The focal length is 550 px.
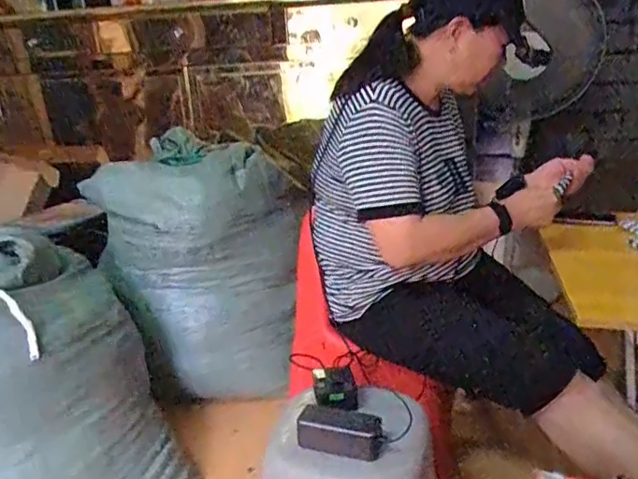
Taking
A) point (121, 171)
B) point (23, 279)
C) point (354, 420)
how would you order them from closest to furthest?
1. point (354, 420)
2. point (23, 279)
3. point (121, 171)

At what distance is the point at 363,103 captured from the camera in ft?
3.343

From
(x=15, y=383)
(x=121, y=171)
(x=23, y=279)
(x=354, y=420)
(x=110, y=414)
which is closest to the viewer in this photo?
(x=354, y=420)

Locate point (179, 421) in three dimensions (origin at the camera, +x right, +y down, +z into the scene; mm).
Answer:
(-401, 521, 1574)

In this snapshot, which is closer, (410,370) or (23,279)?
(410,370)

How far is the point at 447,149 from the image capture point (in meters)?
1.207

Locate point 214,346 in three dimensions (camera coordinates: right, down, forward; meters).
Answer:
(-0.293, 0.301, 1.544)

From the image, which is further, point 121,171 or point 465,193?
point 121,171

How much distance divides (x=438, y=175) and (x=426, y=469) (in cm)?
56.4

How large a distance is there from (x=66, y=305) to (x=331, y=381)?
0.620 meters

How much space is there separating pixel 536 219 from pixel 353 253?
0.372 m

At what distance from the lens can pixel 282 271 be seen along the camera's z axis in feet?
4.886

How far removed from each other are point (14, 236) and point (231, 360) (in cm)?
64.3

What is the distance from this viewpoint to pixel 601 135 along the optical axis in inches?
100.44

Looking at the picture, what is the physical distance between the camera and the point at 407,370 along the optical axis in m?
1.123

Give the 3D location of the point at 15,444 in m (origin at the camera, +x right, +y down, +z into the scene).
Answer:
(-0.559, 0.378, 1.012)

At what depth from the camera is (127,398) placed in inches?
48.13

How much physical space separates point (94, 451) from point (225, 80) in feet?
3.781

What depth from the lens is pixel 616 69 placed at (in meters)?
2.422

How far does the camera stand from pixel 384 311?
3.739 feet

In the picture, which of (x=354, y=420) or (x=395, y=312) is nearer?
(x=354, y=420)

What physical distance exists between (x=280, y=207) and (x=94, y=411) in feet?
2.229

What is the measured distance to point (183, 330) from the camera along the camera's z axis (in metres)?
1.534
